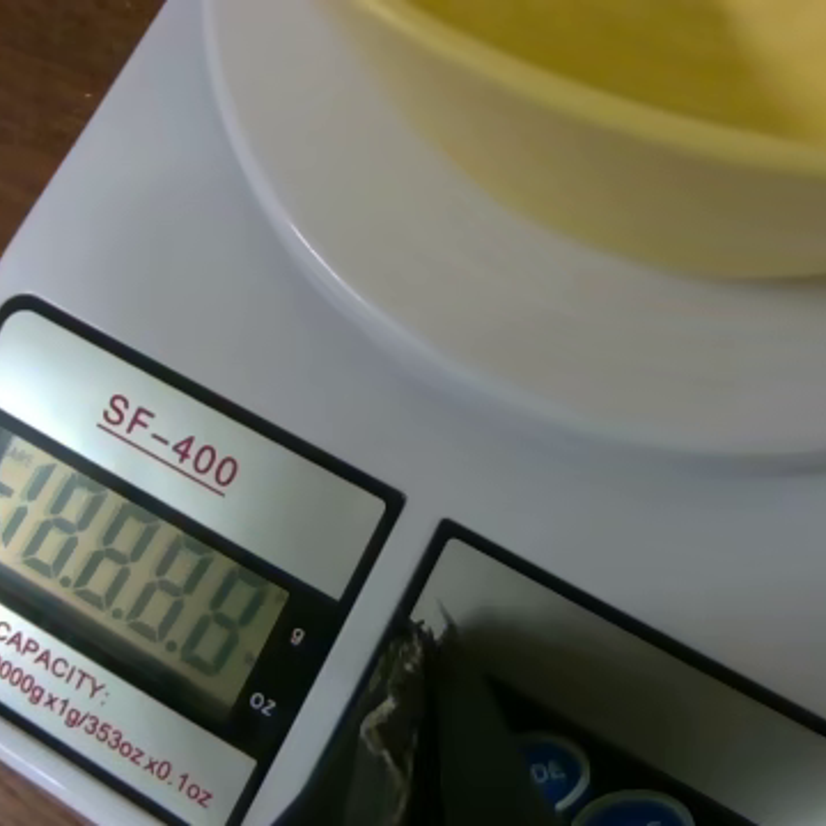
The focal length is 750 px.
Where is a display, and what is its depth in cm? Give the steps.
Location: (170, 595)
Opposite edges: (84, 614), (146, 509)
Span in the image = √((146 - 84)² + (614 - 509)²) = 122 px
Physical span ≈ 1.8 cm
Depth = focal length · physical span / span in the image = 750 · 1.8 / 122 = 11.1 cm
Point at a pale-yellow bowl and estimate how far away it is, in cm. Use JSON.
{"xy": [806, 115], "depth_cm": 8.8}
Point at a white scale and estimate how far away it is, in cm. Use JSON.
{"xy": [196, 494], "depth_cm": 10.5}
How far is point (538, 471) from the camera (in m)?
0.098
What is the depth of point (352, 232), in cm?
9.4
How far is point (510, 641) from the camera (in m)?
0.097
